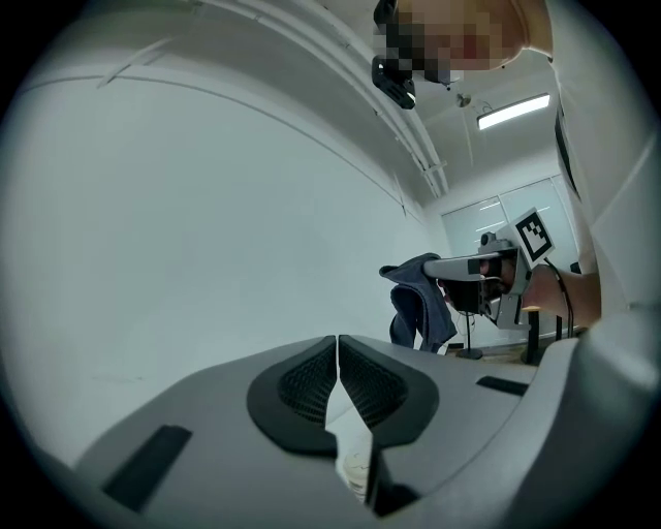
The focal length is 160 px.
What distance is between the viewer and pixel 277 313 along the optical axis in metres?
0.471

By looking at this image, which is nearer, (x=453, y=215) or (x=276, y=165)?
(x=276, y=165)

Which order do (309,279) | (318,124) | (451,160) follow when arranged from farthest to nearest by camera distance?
(451,160)
(318,124)
(309,279)

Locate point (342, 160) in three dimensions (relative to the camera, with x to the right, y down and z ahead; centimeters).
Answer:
(8.2, -74.8, 103.1)

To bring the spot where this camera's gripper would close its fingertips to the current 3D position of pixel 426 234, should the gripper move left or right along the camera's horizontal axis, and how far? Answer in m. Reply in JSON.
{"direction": "right", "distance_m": 1.321}

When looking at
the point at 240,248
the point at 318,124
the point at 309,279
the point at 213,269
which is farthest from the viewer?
the point at 318,124

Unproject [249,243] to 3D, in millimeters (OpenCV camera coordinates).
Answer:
(-267, -60, 473)

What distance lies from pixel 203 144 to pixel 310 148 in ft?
1.972

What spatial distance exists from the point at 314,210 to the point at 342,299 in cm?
42.6

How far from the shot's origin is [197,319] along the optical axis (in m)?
0.318

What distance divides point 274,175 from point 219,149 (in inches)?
9.92

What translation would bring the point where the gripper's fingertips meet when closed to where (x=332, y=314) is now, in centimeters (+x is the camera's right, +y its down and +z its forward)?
(-0.5, 16.1, 50.1)

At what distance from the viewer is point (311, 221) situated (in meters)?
0.675

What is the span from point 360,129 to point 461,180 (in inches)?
71.18

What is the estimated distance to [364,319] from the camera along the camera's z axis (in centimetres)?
71.4

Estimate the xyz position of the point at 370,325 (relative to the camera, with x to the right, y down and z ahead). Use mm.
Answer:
(194, 320, 730)

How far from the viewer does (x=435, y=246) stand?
2.123m

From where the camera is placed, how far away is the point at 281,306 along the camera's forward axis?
19.22 inches

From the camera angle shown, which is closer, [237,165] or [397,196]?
[237,165]

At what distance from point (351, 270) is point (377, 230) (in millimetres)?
428

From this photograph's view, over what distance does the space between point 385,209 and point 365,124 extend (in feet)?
4.712

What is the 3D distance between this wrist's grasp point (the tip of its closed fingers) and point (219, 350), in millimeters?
417

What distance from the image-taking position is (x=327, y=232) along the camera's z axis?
72.2cm

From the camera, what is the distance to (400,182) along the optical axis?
71.72 inches

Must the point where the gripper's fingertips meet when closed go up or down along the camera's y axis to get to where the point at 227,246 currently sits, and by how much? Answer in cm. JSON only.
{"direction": "up", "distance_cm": 10.0}

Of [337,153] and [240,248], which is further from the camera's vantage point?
[337,153]

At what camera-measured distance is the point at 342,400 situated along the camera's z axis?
0.506 meters
